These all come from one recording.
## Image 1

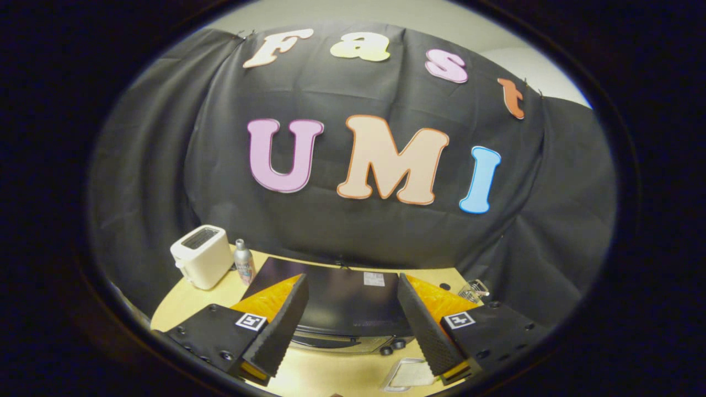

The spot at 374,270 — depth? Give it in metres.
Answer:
0.709 meters
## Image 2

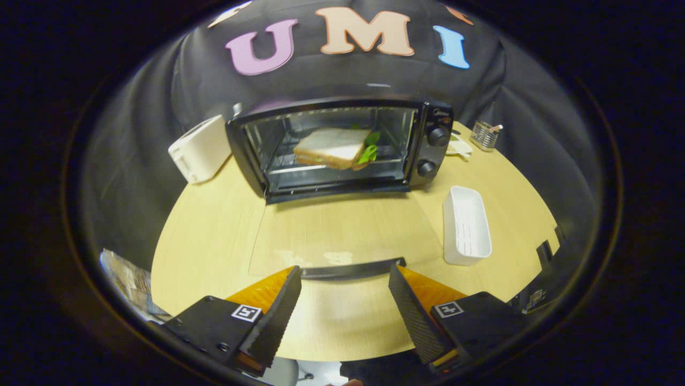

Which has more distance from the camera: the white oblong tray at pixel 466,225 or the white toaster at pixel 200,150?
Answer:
The white toaster
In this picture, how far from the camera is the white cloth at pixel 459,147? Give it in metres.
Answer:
0.433 meters
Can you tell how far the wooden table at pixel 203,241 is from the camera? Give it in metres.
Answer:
0.243 meters
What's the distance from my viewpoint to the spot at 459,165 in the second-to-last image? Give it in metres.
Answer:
0.587 meters
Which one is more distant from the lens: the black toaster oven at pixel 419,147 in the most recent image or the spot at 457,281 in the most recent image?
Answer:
The black toaster oven at pixel 419,147 in the most recent image
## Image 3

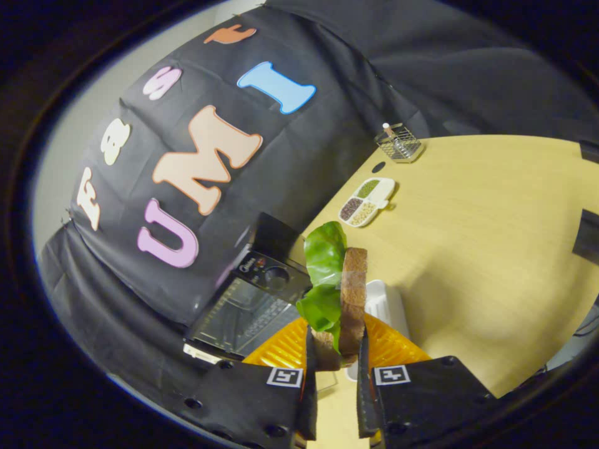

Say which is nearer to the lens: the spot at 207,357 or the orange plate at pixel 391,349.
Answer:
The orange plate at pixel 391,349
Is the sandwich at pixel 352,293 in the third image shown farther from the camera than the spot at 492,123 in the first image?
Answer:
No
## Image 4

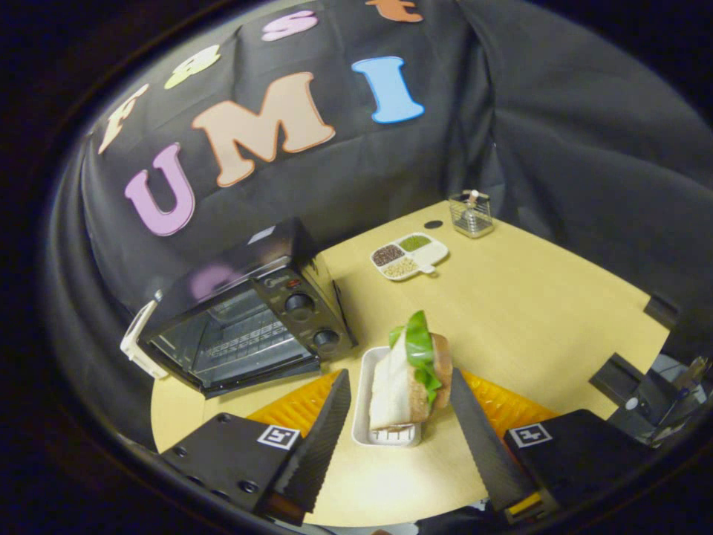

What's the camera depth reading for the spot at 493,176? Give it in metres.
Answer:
0.770 meters
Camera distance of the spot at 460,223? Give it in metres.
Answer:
0.518 meters
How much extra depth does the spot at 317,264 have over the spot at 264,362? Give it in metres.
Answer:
0.074 meters
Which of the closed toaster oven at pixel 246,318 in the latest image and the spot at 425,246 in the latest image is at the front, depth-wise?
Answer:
The closed toaster oven at pixel 246,318 in the latest image
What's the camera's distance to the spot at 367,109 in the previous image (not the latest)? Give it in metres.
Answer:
0.637 meters
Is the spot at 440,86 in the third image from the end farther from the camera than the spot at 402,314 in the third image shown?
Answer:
Yes
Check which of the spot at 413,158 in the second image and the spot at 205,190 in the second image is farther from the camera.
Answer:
The spot at 205,190 in the second image
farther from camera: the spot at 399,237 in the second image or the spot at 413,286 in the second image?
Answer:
The spot at 399,237 in the second image
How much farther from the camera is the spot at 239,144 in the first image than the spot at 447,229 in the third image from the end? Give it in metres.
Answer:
0.320 meters
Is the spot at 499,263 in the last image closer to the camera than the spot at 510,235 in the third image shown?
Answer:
No
